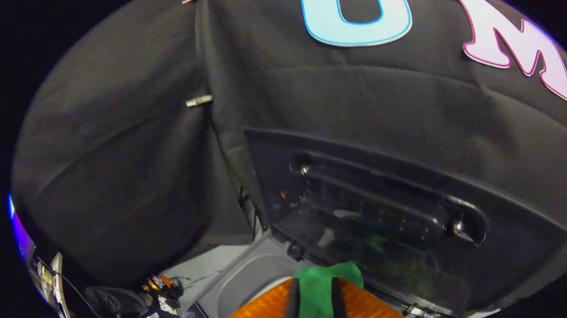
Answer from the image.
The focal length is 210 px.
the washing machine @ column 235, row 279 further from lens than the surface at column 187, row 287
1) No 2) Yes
1

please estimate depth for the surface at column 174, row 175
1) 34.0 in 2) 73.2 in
1

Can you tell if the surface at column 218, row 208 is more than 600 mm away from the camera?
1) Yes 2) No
1

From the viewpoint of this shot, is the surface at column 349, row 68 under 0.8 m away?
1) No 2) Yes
2

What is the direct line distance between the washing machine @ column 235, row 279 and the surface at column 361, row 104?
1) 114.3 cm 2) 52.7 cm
2

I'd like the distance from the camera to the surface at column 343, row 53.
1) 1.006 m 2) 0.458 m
2

